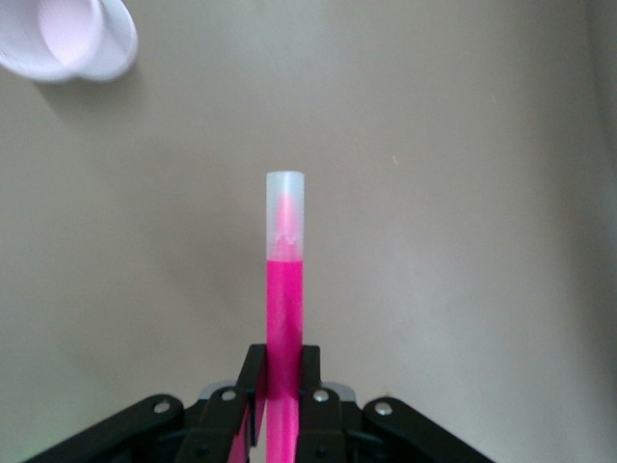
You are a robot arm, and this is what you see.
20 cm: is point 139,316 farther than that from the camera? yes
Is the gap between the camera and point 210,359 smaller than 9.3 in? no
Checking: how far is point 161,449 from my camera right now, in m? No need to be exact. 0.10 m
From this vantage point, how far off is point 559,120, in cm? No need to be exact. 44 cm
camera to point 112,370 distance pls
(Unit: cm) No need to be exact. 46 cm
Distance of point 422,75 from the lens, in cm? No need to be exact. 40 cm
